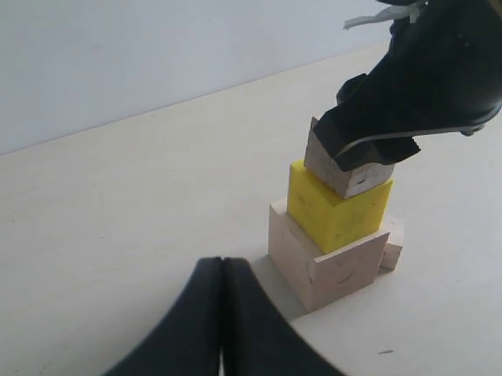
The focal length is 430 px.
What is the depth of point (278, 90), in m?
0.720
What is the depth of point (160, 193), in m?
0.549
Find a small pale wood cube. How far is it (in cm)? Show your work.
Pixel: (321, 278)
Opposite edges: (268, 246), (374, 279)
Span in pixels = √((374 − 268)² + (279 − 246)²) = 111 px
Physical span ≈ 10.8 cm
Distance from the camera = focal length × physical span ÷ span in pixels = 430 × 10.8 ÷ 111 = 41.8 cm
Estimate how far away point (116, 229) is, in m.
0.508
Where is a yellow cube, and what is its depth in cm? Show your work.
Pixel: (332, 220)
Opposite edges: (287, 200), (380, 221)
Span in pixels = √((380 − 287)² + (221 − 200)²) = 95 px
Physical span ≈ 8.2 cm
Distance from the camera = focal length × physical span ÷ span in pixels = 430 × 8.2 ÷ 95 = 37.1 cm
